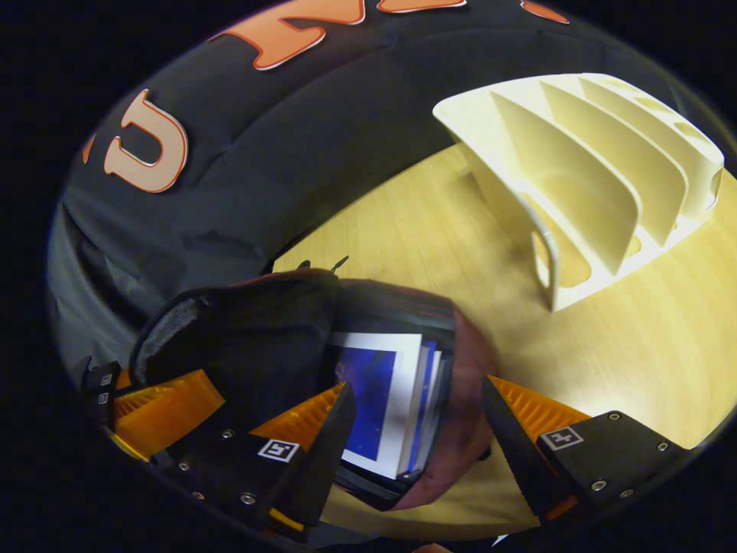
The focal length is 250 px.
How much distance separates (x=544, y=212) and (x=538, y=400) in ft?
0.904

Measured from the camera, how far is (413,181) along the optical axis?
46.3cm

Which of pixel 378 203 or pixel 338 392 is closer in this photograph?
pixel 338 392

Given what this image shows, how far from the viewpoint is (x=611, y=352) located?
0.136 metres

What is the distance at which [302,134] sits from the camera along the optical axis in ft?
1.173

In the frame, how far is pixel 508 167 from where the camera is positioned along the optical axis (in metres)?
0.272

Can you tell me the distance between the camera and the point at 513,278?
0.815ft

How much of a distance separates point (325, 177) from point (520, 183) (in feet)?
1.186

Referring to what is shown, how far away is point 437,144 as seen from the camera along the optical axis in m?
0.421

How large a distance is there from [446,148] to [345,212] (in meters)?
0.277

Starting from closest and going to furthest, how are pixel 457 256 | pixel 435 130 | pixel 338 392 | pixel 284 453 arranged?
pixel 284 453 < pixel 338 392 < pixel 457 256 < pixel 435 130

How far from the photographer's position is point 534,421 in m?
0.069

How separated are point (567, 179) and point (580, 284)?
131 millimetres

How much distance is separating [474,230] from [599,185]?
19.5cm

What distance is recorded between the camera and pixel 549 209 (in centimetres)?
24.7

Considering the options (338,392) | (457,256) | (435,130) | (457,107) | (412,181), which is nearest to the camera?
(338,392)

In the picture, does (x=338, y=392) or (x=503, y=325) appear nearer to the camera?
(x=338, y=392)

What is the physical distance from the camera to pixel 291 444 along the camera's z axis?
0.230ft

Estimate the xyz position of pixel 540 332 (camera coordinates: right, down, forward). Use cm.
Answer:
(17.2, 6.4, 20.0)

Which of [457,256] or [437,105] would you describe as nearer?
[437,105]

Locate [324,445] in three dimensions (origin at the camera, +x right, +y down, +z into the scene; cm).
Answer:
(-2.3, 8.1, 8.1)

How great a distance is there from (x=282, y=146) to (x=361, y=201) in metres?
0.233

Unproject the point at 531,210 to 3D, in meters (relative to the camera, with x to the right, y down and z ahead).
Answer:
(0.106, -0.051, 0.133)
